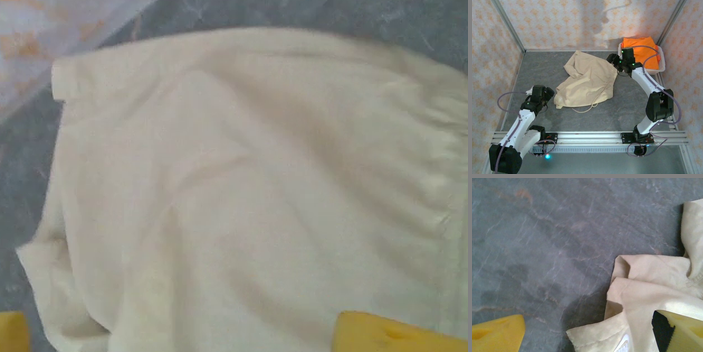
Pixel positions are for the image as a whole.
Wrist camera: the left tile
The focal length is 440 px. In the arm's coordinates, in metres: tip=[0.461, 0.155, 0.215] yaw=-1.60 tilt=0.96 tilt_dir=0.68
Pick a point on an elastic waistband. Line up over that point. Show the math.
Elastic waistband: at (466, 205)
Going straight down, the gripper lands at: (411, 293)
Offset right in the picture ≈ 0.026 m
Offset up in the picture ≈ 0.041 m
Picture right, in the arm's axes = (cos(yaw), sin(yaw)) = (cos(-1.60), sin(-1.60)) = (-0.029, -1.000)
Picture up, in the arm's axes = (-sin(yaw), cos(yaw)) = (1.000, -0.029)
Move = offset right · picture right + offset up · picture up = 0.026 · (-0.029, -1.000) + 0.041 · (1.000, -0.029) = (0.040, -0.027) m
Target = tip + move = (0.461, 0.155) + (0.040, -0.027) = (0.501, 0.128) m
Length of the move = √(0.040² + (-0.027)²) = 0.048 m
Already lined up (within 0.02 m)? 0.048 ≥ 0.02, so no
